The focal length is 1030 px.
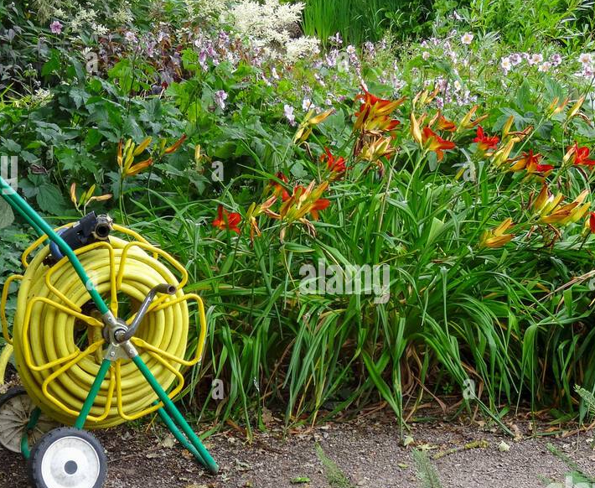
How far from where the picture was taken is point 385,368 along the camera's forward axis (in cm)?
454

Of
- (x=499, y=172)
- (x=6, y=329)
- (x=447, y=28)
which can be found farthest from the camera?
(x=447, y=28)

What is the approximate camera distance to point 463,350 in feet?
15.3

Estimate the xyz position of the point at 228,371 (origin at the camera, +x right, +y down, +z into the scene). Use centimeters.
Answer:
(-30, 55, 443)

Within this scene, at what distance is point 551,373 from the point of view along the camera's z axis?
4.65 m

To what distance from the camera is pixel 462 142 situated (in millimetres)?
5619

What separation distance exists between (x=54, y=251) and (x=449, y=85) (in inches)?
131

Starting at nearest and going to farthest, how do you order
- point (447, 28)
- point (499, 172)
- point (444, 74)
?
point (499, 172) < point (444, 74) < point (447, 28)

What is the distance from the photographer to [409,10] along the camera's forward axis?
44.2 feet

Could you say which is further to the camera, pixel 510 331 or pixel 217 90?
pixel 217 90

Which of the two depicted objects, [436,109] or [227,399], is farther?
[436,109]

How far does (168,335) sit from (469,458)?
130 centimetres

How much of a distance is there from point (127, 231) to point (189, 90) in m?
2.04

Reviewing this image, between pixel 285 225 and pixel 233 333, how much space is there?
52 cm

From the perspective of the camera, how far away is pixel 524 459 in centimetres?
409

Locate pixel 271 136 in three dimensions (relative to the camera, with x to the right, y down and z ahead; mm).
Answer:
(-132, -544, 5317)

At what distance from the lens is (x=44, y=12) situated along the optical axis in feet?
26.7

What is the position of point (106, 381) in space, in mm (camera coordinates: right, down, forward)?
(-715, 516, 3866)

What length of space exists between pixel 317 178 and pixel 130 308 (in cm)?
119

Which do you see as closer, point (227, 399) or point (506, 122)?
point (227, 399)

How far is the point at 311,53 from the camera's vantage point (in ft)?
33.4

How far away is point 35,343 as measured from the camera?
365 centimetres

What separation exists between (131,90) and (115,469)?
102 inches
